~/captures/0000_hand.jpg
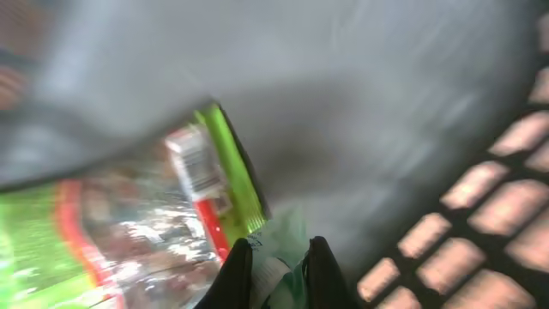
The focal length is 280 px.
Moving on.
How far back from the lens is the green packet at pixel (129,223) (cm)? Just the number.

16.6

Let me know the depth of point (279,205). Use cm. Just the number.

18.2

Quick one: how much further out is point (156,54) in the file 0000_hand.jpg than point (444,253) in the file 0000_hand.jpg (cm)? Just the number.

3.3

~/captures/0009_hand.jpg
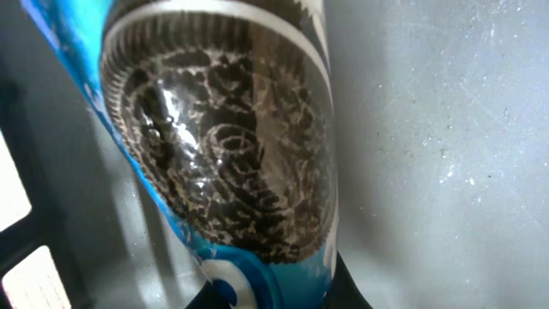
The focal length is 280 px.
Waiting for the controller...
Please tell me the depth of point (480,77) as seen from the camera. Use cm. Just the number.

9.1

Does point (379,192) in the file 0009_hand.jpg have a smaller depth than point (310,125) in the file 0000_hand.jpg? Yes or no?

Yes.

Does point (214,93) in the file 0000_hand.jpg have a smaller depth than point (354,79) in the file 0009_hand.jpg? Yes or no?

No.

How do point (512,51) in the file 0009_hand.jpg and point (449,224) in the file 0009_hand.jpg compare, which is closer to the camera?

point (512,51) in the file 0009_hand.jpg

